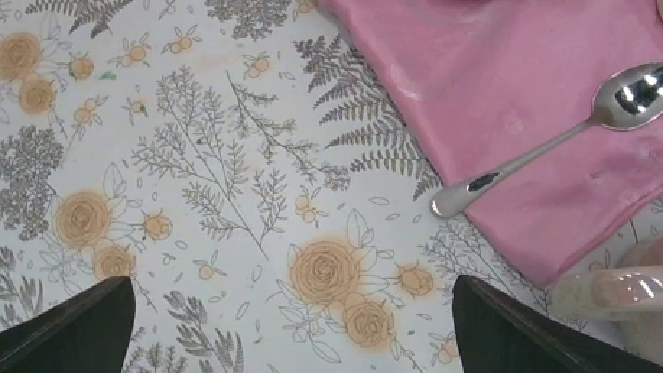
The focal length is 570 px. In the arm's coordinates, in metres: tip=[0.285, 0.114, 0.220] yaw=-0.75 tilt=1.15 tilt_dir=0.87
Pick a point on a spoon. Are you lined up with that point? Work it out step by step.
Spoon: pixel (637, 94)
Spot straight below the gripper: (337, 340)
Error right in the image ≈ 0.185 m
Error up in the image ≈ 0.141 m
Image right, in the arm's axes = (cos(yaw), sin(yaw)) = (cos(-0.75), sin(-0.75)) = (0.732, -0.682)
Image up, in the arm's axes = (-sin(yaw), cos(yaw)) = (0.682, 0.732)
Move = error right × image right + error up × image up = 0.185 × (0.732, -0.682) + 0.141 × (0.682, 0.732) = (0.232, -0.023) m
Goal = tip + move = (0.285, 0.114) + (0.232, -0.023) = (0.517, 0.091) m
Length of the move = √(0.232² + (-0.023)²) = 0.233 m
Lined up (within 0.02 m)? 0.233 ≥ 0.02, so no
